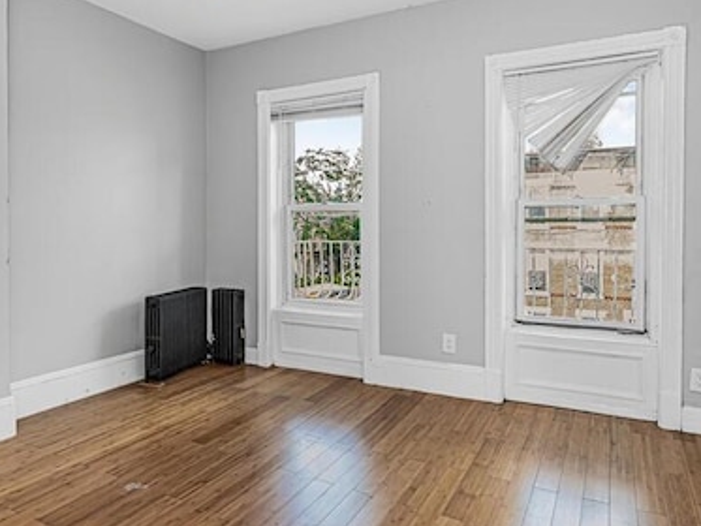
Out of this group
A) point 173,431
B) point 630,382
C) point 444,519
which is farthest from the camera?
point 630,382

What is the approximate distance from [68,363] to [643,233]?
3.65 meters

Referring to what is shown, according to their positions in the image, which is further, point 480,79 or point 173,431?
point 480,79

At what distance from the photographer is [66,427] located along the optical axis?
124 inches

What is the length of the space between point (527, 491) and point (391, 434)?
2.64 feet

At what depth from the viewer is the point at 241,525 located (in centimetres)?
228

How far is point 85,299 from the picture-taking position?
3.69m

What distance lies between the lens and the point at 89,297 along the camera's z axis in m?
3.73

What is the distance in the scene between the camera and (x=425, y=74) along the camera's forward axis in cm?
408

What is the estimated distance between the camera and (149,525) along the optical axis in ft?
7.27

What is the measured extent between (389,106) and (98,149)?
2098 millimetres

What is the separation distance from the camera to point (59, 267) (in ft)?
11.4

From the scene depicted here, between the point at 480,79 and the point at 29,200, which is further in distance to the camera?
the point at 480,79

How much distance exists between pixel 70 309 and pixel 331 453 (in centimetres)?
194

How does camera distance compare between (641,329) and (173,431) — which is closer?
(173,431)

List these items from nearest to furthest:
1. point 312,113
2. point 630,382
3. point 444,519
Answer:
point 444,519 → point 630,382 → point 312,113

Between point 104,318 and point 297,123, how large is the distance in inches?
85.3

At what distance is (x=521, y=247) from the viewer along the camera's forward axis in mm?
4055

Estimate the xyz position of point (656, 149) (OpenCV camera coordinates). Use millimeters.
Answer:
(1721, -667, 3643)

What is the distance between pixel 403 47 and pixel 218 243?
2.17 m

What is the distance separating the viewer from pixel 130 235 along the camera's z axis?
4083mm

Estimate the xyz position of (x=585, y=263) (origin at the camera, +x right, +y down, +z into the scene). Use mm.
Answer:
(1431, -6, 3931)

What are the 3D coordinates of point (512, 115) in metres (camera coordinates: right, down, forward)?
(1.02, -0.97, 3.96)
